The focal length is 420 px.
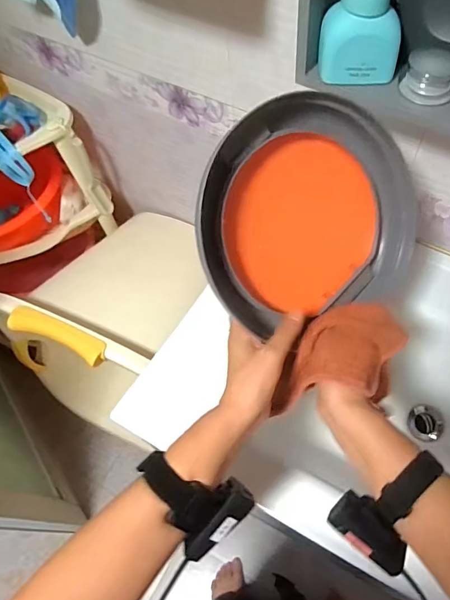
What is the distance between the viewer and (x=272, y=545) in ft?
3.769

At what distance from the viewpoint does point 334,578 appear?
1.081 metres

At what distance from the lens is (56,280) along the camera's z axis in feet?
3.150

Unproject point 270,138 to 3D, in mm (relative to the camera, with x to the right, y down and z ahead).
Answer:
(47, -152, 389)

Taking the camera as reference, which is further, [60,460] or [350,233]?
[60,460]

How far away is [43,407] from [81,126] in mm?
791

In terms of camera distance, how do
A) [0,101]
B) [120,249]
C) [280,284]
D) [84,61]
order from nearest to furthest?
[280,284] → [84,61] → [0,101] → [120,249]

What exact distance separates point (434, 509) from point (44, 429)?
120.5 cm

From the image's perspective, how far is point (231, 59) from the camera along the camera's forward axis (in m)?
0.575

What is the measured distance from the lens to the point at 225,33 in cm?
56.0

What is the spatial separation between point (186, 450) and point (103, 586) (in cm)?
10.3

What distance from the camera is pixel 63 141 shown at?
32.83 inches

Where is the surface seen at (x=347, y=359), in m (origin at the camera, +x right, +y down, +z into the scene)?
(0.120, 0.057, 0.383)

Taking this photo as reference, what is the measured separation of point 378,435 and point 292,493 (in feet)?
0.624

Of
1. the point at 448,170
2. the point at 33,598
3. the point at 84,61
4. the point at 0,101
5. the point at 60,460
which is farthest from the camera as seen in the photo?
the point at 60,460

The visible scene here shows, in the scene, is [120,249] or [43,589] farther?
[120,249]

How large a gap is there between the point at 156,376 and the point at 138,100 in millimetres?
499

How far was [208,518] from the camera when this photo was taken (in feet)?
1.238

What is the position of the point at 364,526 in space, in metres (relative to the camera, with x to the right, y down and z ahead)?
(0.122, 0.194, 0.342)

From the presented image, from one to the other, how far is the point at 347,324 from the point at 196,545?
0.244m

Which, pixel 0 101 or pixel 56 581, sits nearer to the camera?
pixel 56 581

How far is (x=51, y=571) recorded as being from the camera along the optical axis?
1.043 feet

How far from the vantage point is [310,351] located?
15.87 inches
